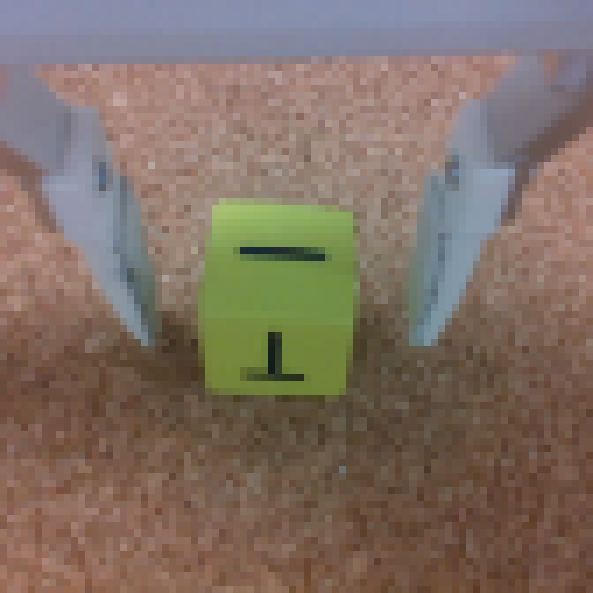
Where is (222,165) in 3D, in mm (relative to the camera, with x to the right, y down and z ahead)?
(-26, -42, 236)

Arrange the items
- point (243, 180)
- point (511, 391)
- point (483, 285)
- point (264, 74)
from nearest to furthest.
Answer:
point (511, 391) < point (483, 285) < point (243, 180) < point (264, 74)

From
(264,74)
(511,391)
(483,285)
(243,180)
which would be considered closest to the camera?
(511,391)

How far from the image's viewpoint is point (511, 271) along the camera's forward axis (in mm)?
215

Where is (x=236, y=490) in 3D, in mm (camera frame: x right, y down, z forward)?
(-15, 44, 171)

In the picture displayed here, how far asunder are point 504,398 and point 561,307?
36 mm

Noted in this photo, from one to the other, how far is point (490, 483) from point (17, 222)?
0.489 feet

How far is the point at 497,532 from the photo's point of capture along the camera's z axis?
0.551ft

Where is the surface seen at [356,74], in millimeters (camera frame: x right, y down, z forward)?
(19, -80, 267)

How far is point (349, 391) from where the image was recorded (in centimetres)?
18.8

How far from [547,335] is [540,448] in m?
0.04

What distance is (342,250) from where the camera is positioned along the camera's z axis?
0.557 feet

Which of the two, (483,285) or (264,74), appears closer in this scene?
(483,285)

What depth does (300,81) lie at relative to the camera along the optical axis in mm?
264

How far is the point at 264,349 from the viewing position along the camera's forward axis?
169 mm

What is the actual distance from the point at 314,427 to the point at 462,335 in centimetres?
4.9

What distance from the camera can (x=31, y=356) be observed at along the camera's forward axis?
0.19 meters

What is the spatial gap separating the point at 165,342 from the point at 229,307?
0.04 meters

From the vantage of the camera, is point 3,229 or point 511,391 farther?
point 3,229

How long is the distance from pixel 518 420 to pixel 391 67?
0.14 meters

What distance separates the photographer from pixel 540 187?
0.778 feet

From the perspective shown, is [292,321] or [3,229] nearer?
[292,321]

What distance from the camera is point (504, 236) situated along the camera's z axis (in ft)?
0.73
